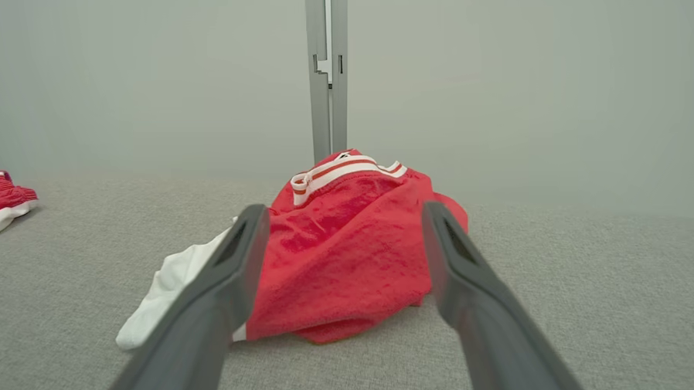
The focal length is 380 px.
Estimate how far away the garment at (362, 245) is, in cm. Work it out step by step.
Real size ≈ 13.2 cm
Endpoints: (344, 337), (378, 166)
Size in pixels = √((378 - 344)² + (337 - 166)²) = 174 px
Depth = focal length · real size / size in pixels = 380 · 13.2 / 174 = 28.8 cm
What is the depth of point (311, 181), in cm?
30.4
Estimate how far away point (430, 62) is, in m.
0.728
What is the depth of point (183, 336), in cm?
6.8
